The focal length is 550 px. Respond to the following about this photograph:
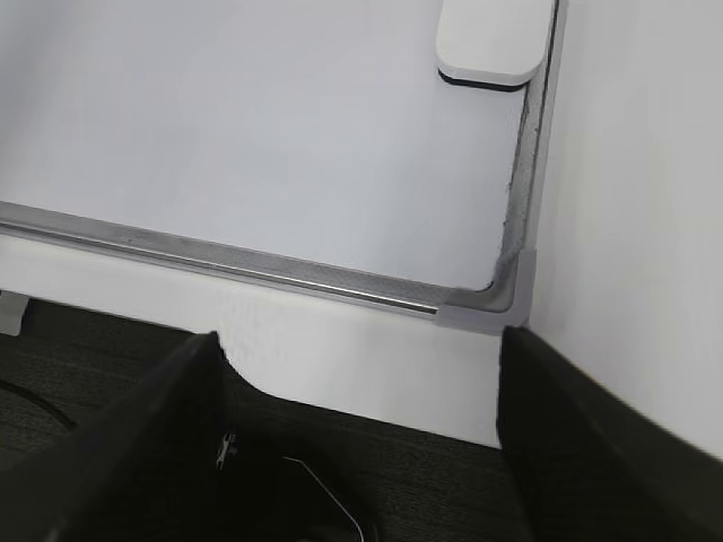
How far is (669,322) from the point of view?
0.979 ft

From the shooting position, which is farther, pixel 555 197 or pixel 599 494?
pixel 555 197

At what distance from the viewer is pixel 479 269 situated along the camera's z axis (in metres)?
0.309

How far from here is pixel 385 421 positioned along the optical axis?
0.965ft

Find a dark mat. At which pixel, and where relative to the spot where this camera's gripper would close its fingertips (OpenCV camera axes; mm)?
(340, 463), offset (-43, 374, 921)

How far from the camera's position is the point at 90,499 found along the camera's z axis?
0.213 ft

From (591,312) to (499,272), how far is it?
2.11 inches

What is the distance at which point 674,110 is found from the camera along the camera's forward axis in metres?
0.337

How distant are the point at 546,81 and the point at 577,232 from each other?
9.8cm

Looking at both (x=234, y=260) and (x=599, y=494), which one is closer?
(x=599, y=494)

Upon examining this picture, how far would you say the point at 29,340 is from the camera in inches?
46.79

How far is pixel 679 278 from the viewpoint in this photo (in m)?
0.305

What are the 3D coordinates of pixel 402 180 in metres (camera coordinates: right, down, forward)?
(0.023, -0.042, 0.331)

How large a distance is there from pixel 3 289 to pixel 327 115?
0.220m

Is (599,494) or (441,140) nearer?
(599,494)

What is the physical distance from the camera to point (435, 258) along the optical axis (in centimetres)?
31.4

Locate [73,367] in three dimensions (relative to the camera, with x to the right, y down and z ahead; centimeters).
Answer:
(-60.2, 24.3, 116.0)

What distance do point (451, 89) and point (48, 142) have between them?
0.853 ft
